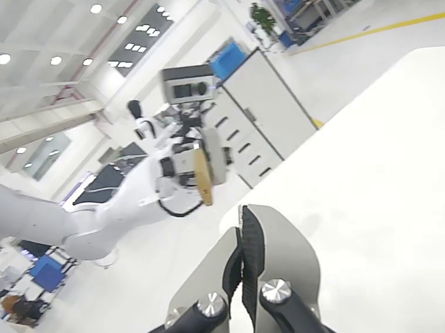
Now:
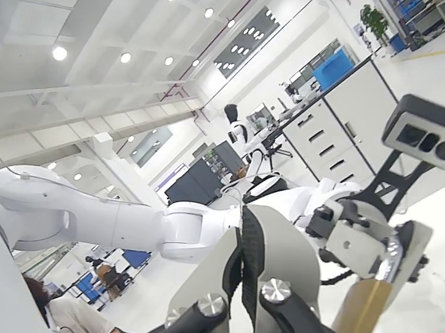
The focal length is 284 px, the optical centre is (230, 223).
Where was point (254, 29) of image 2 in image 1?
[148, 26]
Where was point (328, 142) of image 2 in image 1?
[233, 127]
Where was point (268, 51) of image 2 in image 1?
[165, 49]
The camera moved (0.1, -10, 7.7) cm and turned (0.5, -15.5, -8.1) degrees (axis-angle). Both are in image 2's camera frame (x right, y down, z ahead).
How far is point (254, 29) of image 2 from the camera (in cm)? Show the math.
In image 1: (148, 26)
Lens distortion: too large to triangulate
Estimated depth ≈ 556.6 cm
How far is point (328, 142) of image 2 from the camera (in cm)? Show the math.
In image 1: (233, 127)
Lens distortion: small
Corrected for the turn = (233, 127) rotated by (-0.5, 15.5, 8.1) degrees = (326, 132)
Disparity in y = 132 - 142 = -10 px
Pixels from centre = 132 - 223 = -91 px
Depth = (focal length * move down - pixels from centre * move ahead) / disparity = (284 * (-10) - (-91) * 7.7) / (-10) = (-2840 - (-700.7)) / (-10) = -2139.3 / (-10) = 213.9 cm
